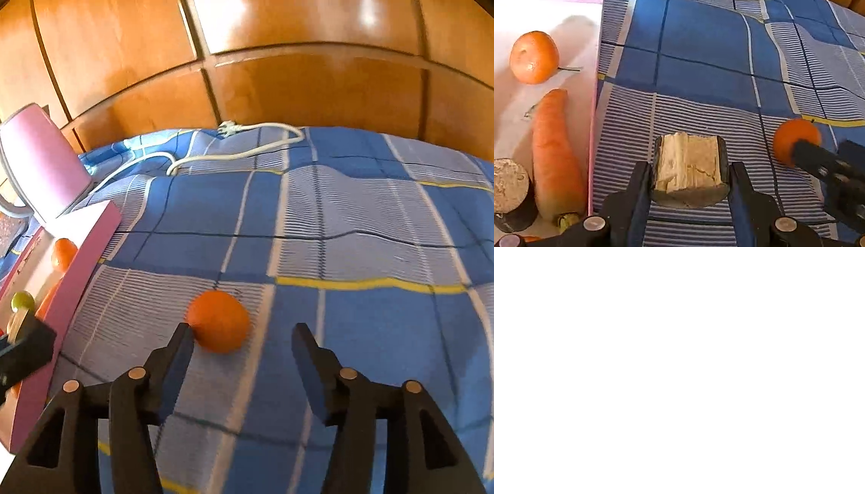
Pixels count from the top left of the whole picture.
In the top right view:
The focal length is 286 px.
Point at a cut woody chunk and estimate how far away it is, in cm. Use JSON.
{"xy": [689, 169], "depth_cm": 10.6}
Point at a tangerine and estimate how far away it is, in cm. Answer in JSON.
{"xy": [533, 57], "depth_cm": 18.1}
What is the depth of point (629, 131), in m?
0.198
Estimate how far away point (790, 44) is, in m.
0.335
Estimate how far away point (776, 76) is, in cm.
29.1
